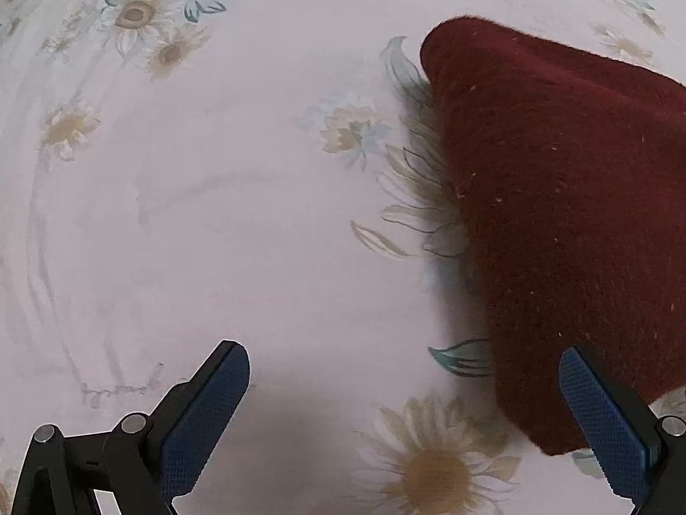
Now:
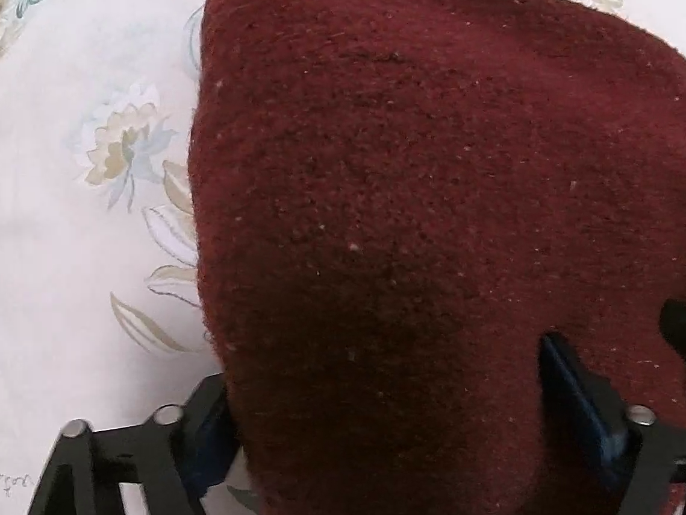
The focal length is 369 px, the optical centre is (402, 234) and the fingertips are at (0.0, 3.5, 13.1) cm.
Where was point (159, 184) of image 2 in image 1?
[384, 157]
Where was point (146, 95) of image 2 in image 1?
[362, 101]
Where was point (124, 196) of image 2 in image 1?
[359, 162]
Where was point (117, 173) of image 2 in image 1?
[351, 147]
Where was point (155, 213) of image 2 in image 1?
[383, 174]
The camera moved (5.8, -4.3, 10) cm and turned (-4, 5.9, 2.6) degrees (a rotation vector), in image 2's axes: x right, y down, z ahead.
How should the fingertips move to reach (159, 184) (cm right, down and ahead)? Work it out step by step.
Match in image 1: (384, 157)
Lens distortion: too large to triangulate
Depth by eye ≈ 11.9 cm
Right of the camera ≈ -9.3 cm
Down from the camera ≈ -1.9 cm
From the fingertips = (right, down, depth) - fingertips = (-9.3, -1.9, 11.9) - (0.0, 3.5, 13.1) = (-9.3, -5.4, -1.2) cm
Is that point where the fingertips would close? no
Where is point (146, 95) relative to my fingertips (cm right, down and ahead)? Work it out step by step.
Match in image 1: (362, 101)
Lens distortion: too large to triangulate
Depth by eye ≈ 12.6 cm
Right of the camera ≈ -11.3 cm
Down from the camera ≈ -6.2 cm
From the fingertips = (right, down, depth) - fingertips = (-11.3, -6.2, 12.6) - (0.0, 3.5, 13.1) = (-11.3, -9.7, -0.5) cm
Is that point where the fingertips would close? no
